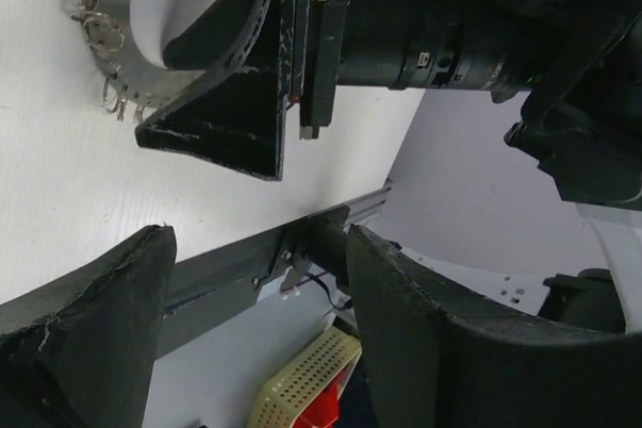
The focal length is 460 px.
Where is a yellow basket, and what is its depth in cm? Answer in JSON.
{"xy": [332, 354], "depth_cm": 93.8}
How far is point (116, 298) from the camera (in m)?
0.096
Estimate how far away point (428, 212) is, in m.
0.808
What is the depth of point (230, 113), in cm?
20.3
